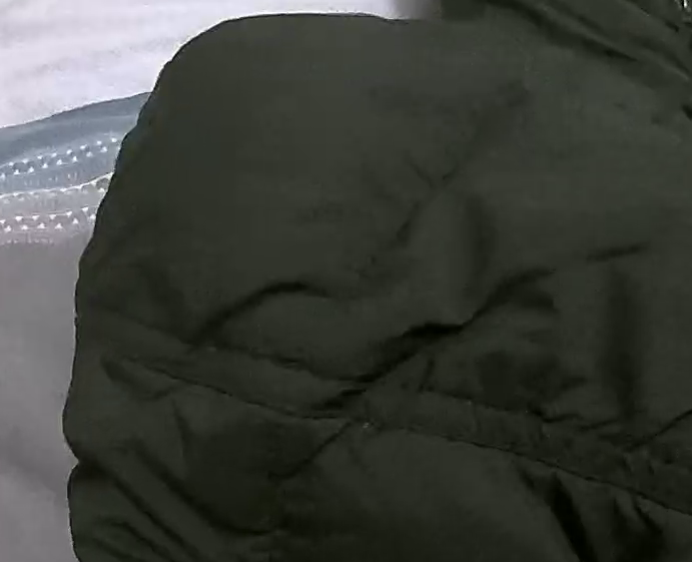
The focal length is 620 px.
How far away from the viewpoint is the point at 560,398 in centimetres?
11.5

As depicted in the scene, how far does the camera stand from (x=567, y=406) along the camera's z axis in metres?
0.115

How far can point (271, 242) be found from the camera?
136 millimetres

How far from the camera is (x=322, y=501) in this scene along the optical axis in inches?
4.46

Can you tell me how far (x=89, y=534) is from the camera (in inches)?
4.91

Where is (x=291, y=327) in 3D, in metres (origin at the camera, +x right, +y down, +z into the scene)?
(-0.011, 0.009, 0.128)

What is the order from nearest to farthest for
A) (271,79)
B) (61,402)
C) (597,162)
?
(597,162), (271,79), (61,402)

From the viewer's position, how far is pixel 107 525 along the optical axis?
0.410ft

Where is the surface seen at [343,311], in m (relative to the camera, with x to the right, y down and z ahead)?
(0.000, 0.006, 0.128)

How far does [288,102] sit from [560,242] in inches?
3.09

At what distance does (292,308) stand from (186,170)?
5.1 cm

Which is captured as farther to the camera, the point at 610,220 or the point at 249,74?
the point at 249,74

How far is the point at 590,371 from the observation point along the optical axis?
0.116 m

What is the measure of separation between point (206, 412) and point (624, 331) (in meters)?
0.088

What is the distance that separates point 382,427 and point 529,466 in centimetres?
3.0

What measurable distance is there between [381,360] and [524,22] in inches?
10.08

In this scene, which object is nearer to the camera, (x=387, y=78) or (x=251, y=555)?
(x=251, y=555)

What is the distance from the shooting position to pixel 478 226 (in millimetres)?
132

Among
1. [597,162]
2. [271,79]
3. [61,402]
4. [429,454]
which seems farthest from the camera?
[61,402]

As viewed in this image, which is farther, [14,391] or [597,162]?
[14,391]

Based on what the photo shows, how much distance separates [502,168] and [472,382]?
5.3 cm

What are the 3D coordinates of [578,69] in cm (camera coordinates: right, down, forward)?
(10.3, -10.5, 26.6)

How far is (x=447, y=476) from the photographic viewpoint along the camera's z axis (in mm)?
111
